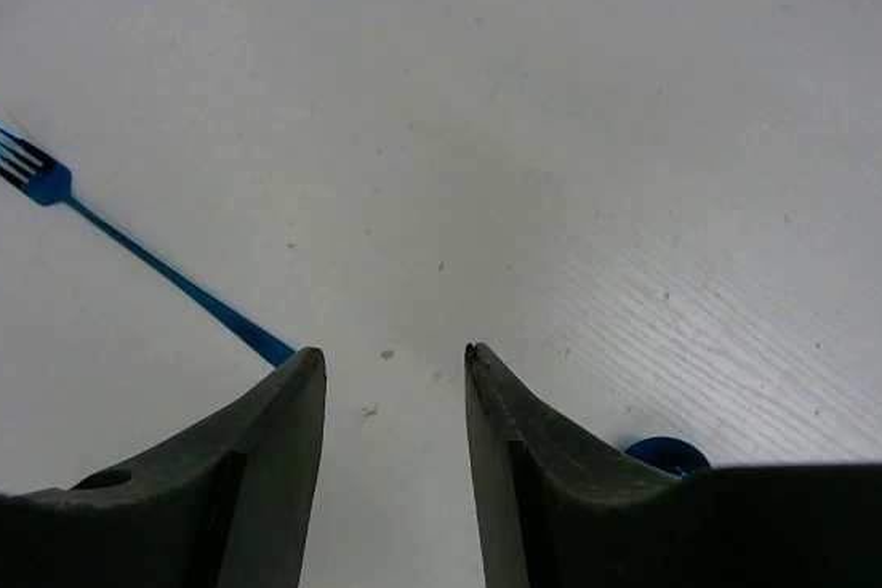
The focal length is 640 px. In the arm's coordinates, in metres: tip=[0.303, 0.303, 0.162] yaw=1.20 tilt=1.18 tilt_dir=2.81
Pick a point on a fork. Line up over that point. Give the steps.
Fork: at (5, 153)
Spot straight below the gripper: (440, 413)
Offset right in the image ≈ -0.219 m
Offset up in the image ≈ 0.133 m
Image right, in the arm's axes = (cos(yaw), sin(yaw)) = (cos(1.20), sin(1.20)) = (0.362, 0.932)
Image up, in the arm's axes = (-sin(yaw), cos(yaw)) = (-0.932, 0.362)
Move = offset right · image right + offset up · image up = -0.219 · (0.362, 0.932) + 0.133 · (-0.932, 0.362) = (-0.203, -0.156) m
Goal = tip + move = (0.303, 0.303) + (-0.203, -0.156) = (0.100, 0.147) m
Length of the move = √((-0.203)² + (-0.156)²) = 0.256 m
Already lined up (within 0.02 m)? 0.256 ≥ 0.02, so no
